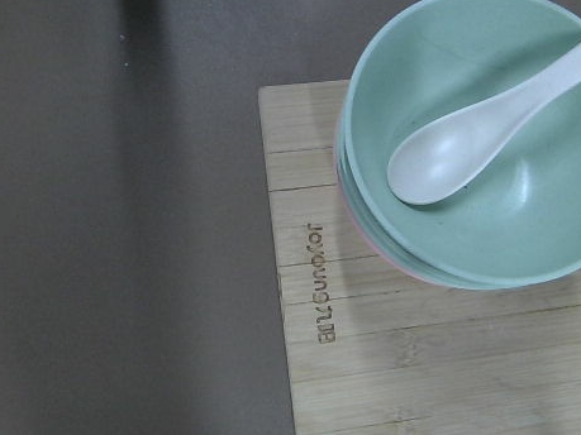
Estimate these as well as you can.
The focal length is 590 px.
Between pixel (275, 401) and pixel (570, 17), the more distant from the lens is pixel (275, 401).
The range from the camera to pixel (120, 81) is 36.2 centimeters.
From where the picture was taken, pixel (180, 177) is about 35.7 centimeters away.
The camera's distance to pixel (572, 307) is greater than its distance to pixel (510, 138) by 5.5 centimeters.
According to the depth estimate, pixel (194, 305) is 35.0 centimeters from the camera.
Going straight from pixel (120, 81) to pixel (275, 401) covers 21.3 centimeters.
